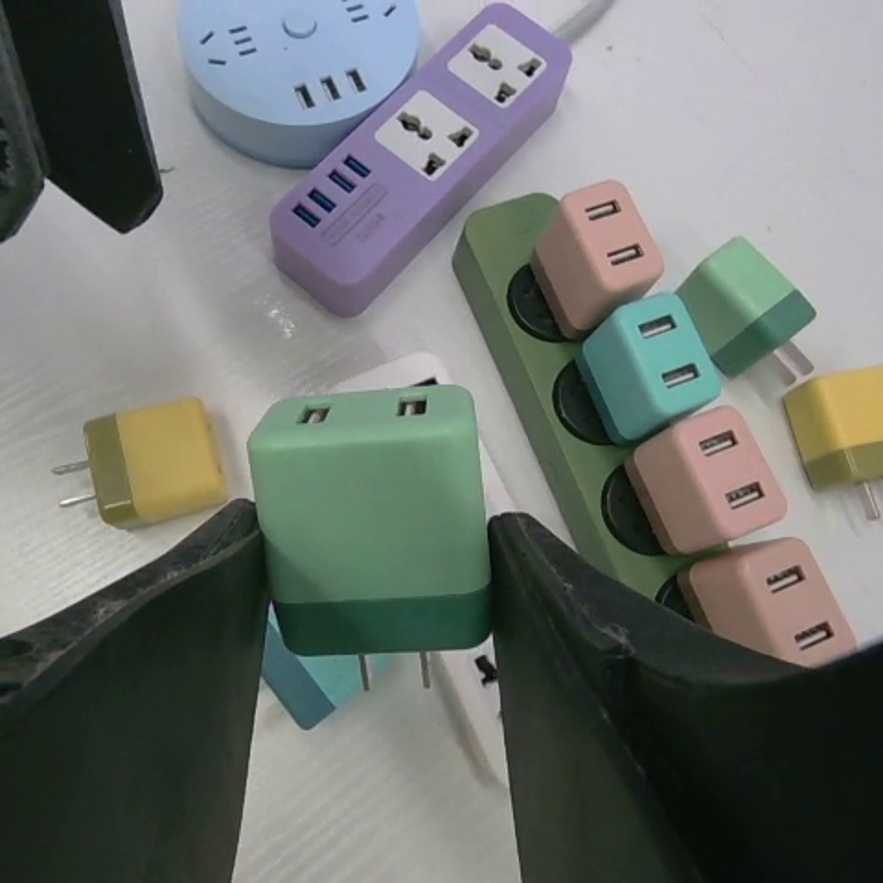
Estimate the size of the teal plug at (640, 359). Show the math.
Real span: about 4.1 cm
Edge pixels: (616, 310), (672, 422)
Apparent span = sqrt((672 - 616)^2 + (422 - 310)^2) = 125 px
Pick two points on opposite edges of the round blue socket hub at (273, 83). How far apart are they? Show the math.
Real span: about 9.1 cm
Edge pixels: (190, 83), (400, 83)
Apparent span = 400 - 190 = 210 px
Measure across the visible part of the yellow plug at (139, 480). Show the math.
Real span: about 4.3 cm
Edge pixels: (122, 413), (150, 524)
Apparent span = sqrt((150 - 122)^2 + (524 - 413)^2) = 114 px
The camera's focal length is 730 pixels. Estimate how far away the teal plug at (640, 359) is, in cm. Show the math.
Depth = focal length * real span / apparent span = 730 * 4.1 / 125 = 23.9 cm
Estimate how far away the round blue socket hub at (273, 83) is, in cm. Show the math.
Depth = focal length * real span / apparent span = 730 * 9.1 / 210 = 31.6 cm
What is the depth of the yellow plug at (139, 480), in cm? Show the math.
Depth = focal length * real span / apparent span = 730 * 4.3 / 114 = 27.5 cm
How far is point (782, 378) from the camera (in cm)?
31.4
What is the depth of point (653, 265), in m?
0.242
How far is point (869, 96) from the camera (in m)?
0.362
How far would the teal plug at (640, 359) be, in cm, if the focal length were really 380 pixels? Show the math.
Depth = focal length * real span / apparent span = 380 * 4.1 / 125 = 12.5 cm
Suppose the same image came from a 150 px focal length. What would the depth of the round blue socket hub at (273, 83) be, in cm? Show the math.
Depth = focal length * real span / apparent span = 150 * 9.1 / 210 = 6.5 cm
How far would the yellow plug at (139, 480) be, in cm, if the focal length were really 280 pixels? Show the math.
Depth = focal length * real span / apparent span = 280 * 4.3 / 114 = 10.6 cm
